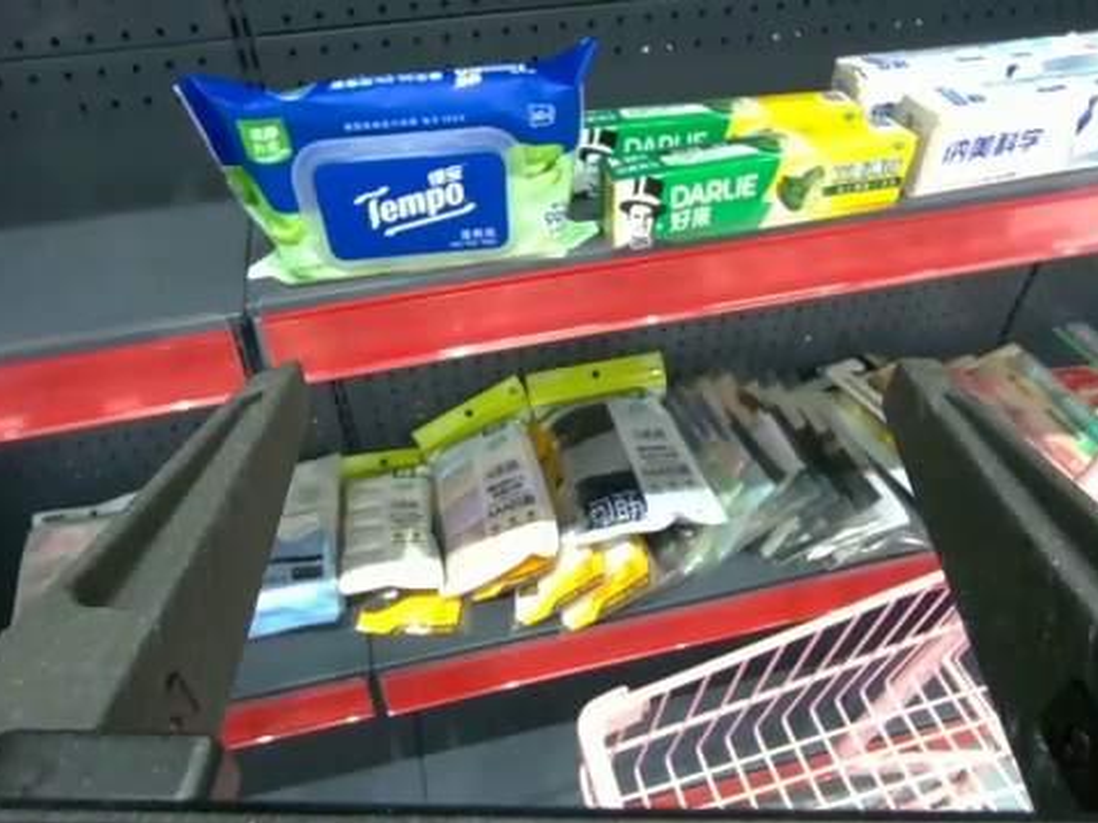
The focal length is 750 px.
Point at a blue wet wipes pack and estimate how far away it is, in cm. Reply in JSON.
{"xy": [414, 171], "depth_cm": 38.1}
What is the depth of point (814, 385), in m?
1.005
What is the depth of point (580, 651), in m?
0.845
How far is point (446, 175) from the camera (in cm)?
38.7
